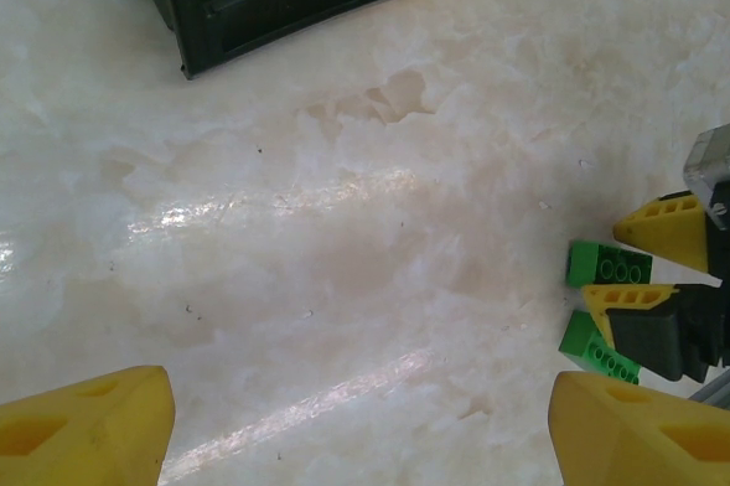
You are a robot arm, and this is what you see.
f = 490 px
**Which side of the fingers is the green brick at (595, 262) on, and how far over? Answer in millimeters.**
Right by 152 millimeters

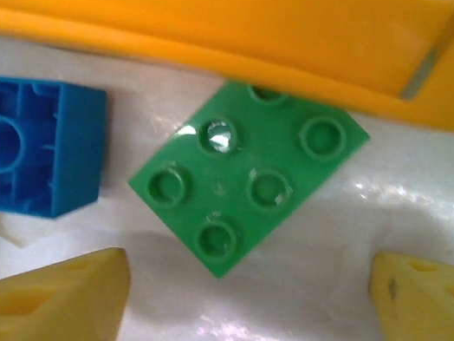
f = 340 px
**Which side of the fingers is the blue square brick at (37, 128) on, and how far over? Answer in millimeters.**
Left by 52 millimeters

